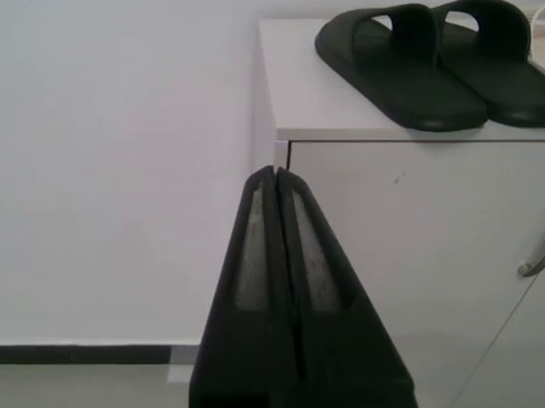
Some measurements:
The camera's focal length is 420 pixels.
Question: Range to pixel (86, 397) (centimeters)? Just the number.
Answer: 94

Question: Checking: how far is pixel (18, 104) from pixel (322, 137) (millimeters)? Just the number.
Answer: 512

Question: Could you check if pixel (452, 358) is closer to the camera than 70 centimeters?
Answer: yes

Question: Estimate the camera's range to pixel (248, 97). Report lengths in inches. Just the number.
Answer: 25

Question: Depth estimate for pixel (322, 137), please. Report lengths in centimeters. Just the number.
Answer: 33

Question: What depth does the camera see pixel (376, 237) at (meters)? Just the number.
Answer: 0.41

